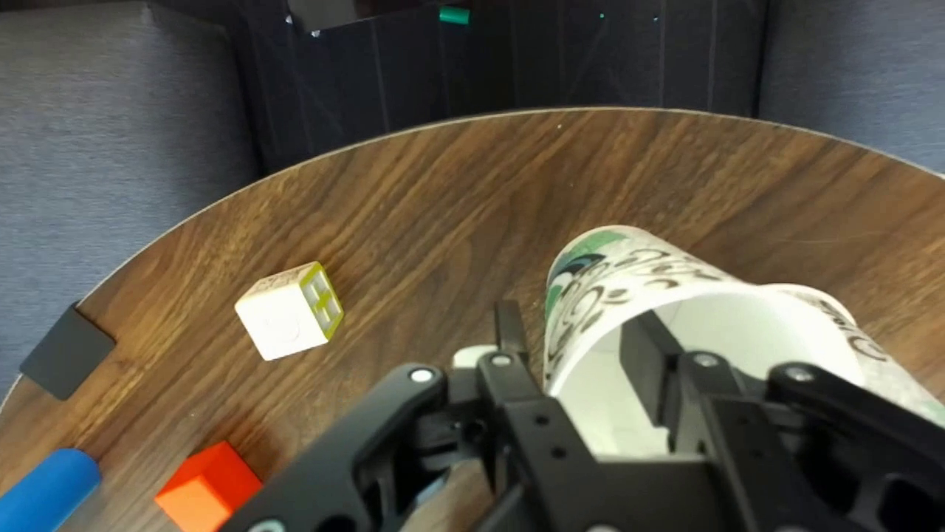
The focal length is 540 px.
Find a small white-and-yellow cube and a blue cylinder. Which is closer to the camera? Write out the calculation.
Small white-and-yellow cube: pixel (284, 318), depth: about 22.9 cm
Blue cylinder: pixel (45, 492), depth: about 26.7 cm
Compare the depths: 22.9 < 26.7
Closer: small white-and-yellow cube
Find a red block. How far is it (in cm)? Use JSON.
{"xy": [207, 483], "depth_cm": 26.1}
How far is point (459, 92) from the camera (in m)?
1.14
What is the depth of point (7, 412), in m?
0.28
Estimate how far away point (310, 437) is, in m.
0.28
